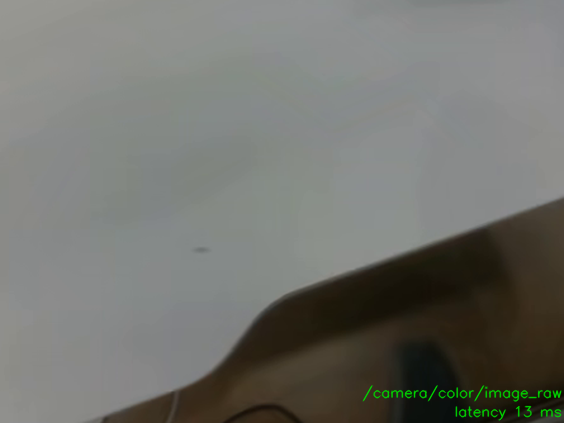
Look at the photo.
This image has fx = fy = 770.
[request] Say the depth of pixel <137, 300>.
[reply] Around 0.359 m.
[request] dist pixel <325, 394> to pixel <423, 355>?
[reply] Close to 0.930 m.
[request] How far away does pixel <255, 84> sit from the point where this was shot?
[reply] Looks like 0.381 m.
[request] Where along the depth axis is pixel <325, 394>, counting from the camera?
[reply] Pixel <325, 394> sits about 1.022 m away.
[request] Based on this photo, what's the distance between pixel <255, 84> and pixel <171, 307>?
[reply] Just about 0.116 m.
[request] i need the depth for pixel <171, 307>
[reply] The camera is 0.358 m from pixel <171, 307>.
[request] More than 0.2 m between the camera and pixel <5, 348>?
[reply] Yes.
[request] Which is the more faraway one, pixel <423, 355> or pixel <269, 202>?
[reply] The more distant is pixel <269, 202>.
